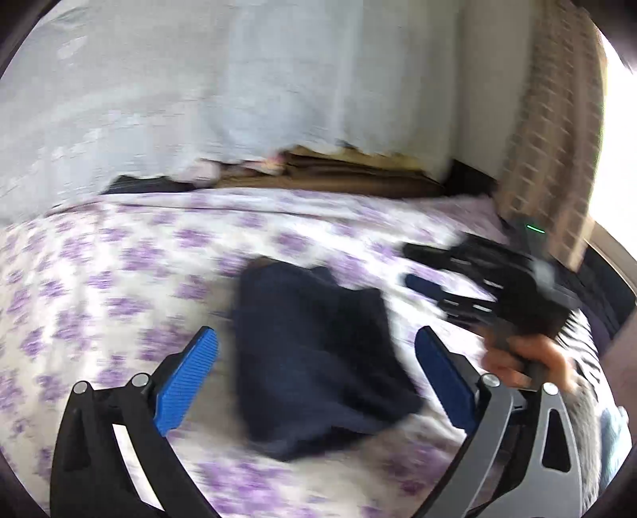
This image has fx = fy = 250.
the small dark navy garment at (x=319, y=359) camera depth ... 226 mm
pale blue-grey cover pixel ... (x=199, y=100)
